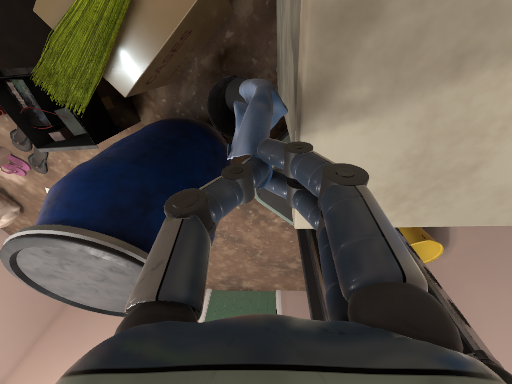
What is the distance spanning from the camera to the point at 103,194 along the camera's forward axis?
18.22 inches

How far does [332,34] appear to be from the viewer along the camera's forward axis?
4.40 inches

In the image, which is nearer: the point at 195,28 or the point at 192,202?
the point at 192,202

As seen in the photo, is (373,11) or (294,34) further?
(294,34)

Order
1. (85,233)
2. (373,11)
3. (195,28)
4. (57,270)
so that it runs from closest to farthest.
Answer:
(373,11)
(85,233)
(57,270)
(195,28)

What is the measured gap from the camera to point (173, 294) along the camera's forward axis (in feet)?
0.17

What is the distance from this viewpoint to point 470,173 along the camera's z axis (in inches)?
6.37

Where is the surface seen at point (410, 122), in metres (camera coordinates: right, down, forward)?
(0.118, -0.053, 0.139)

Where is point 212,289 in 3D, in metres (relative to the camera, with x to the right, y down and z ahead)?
(-0.538, 1.205, 2.260)

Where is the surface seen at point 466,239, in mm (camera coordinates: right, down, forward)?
(1265, 285, 1099)

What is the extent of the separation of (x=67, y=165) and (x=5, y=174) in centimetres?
54.7

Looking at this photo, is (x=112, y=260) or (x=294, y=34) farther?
(x=112, y=260)

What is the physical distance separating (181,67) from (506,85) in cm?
101.8

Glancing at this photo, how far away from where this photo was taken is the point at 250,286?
2.16 m

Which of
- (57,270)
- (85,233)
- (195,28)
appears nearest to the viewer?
(85,233)

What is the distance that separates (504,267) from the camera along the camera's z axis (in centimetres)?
92.1

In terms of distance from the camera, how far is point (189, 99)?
971 millimetres

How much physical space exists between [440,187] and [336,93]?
14.0 cm

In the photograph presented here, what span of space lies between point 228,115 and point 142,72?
0.41m

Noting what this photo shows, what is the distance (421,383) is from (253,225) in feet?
5.00

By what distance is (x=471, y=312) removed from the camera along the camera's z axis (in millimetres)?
1085

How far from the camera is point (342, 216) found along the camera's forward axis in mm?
58

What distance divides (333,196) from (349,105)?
0.10 meters
